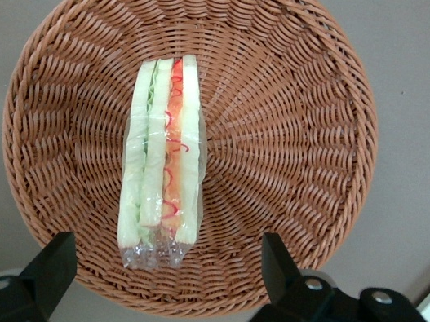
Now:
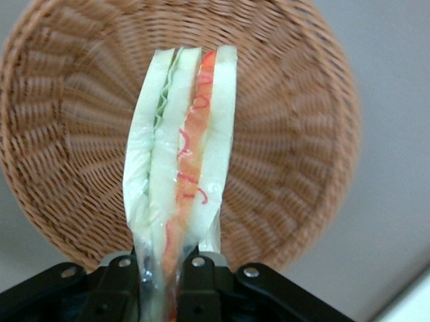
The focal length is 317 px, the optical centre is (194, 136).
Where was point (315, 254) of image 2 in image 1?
[325, 271]
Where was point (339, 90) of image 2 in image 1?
[358, 100]
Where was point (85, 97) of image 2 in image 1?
[98, 106]
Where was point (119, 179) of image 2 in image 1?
hidden
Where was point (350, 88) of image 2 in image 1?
[368, 99]
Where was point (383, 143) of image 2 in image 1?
[390, 157]
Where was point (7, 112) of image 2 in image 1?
[20, 118]
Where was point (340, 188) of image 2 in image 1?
[359, 198]
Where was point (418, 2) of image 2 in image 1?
[420, 25]
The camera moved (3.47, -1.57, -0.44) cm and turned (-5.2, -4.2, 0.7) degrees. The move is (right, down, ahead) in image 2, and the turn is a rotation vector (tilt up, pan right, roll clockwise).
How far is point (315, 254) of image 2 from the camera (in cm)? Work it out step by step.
Match in image 1: (325, 271)
Lens distortion: small
Without the rotation = (325, 271) rotated by (5.2, 4.2, -0.7) degrees = (350, 240)
Disparity in x = 350 - 315 = 35 px
Pixels from centre = 350 - 194 = 156 px
Depth = (focal length * move right - pixels from centre * move ahead) / disparity = (317 * 3.47 - 156 * (-0.44)) / 35 = (1099.99 - (-68.64)) / 35 = 1168.63 / 35 = 33.4 cm
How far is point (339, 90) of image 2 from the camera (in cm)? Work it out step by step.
Match in image 1: (358, 100)
Lens distortion: small
Without the rotation = (358, 100) rotated by (5.2, 4.2, -0.7) degrees = (391, 66)
Disparity in x = 391 - 339 = 52 px
Pixels from centre = 391 - 194 = 197 px
Depth = (focal length * move right - pixels from centre * move ahead) / disparity = (317 * 3.47 - 197 * (-0.44)) / 52 = (1099.99 - (-86.68)) / 52 = 1186.67 / 52 = 22.8 cm
